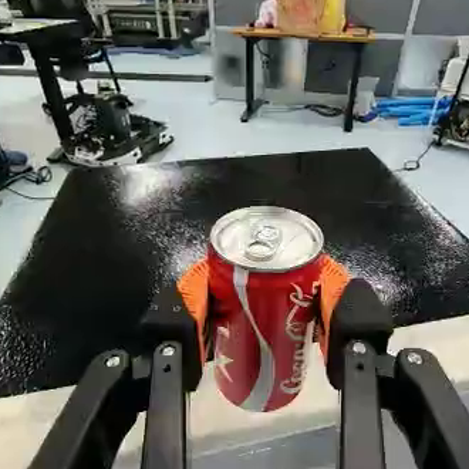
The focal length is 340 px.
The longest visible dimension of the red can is 112 mm.
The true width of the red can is 47 mm.
